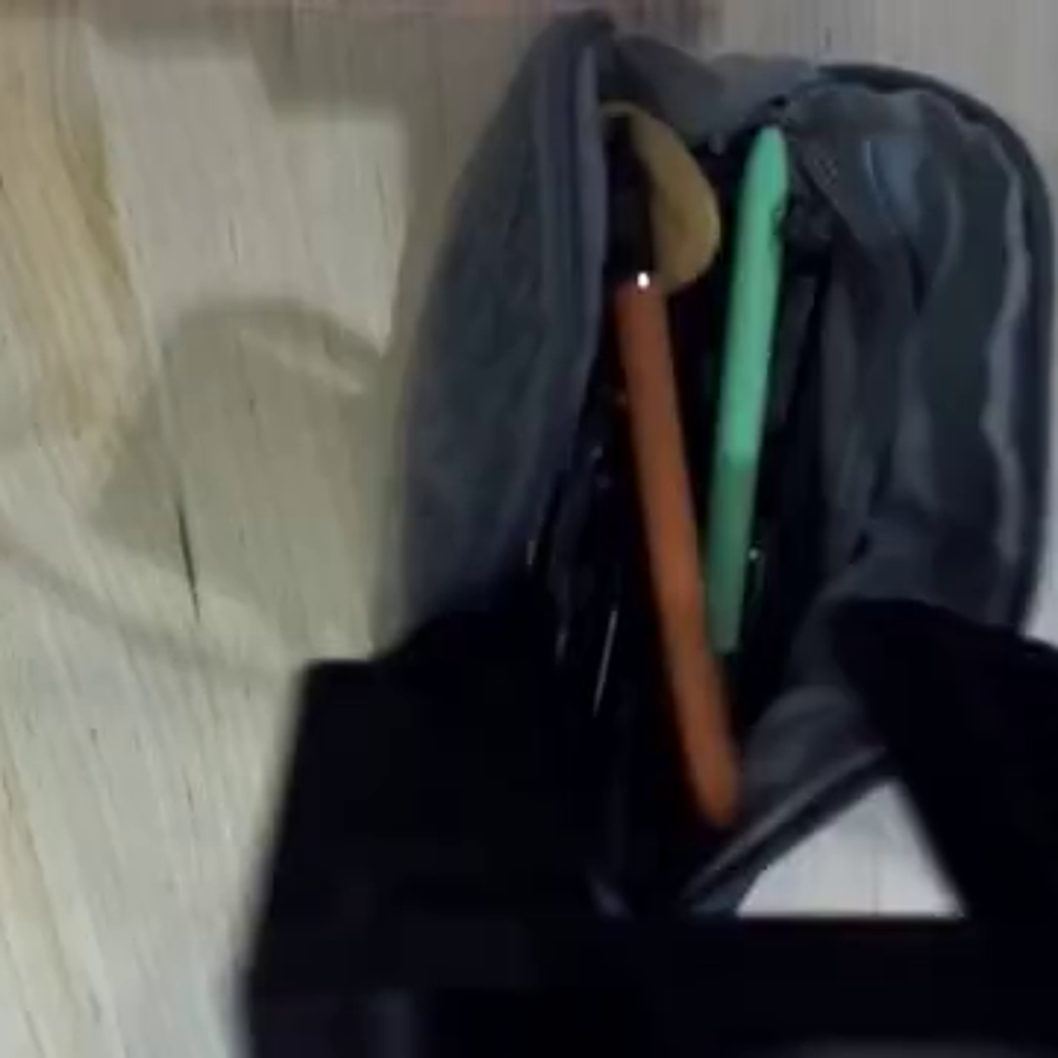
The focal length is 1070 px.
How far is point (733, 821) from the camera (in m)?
0.213
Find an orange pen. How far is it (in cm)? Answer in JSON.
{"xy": [665, 530], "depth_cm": 22.2}
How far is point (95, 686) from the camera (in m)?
0.284
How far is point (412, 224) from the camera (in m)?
0.250
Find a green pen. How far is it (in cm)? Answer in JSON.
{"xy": [747, 383], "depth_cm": 22.9}
